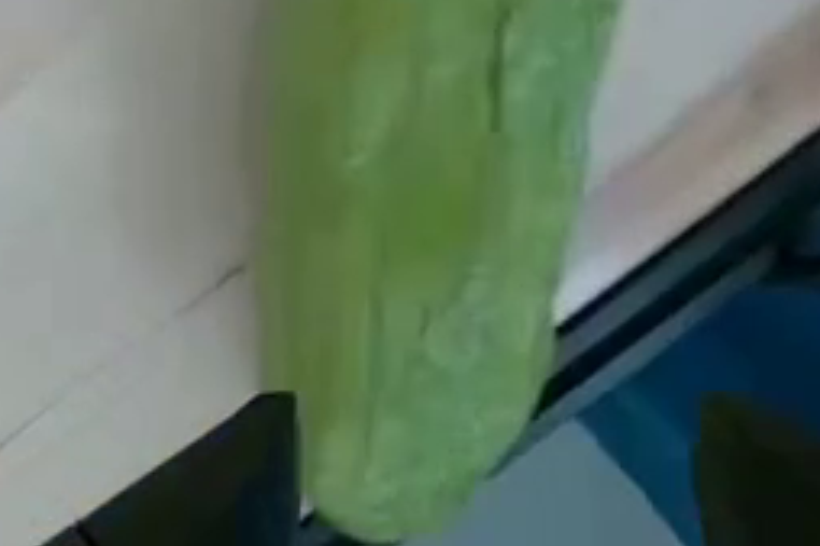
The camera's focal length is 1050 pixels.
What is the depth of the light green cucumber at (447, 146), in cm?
14.0
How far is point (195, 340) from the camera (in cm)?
18.1
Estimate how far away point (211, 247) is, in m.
0.172
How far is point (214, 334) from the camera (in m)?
0.181
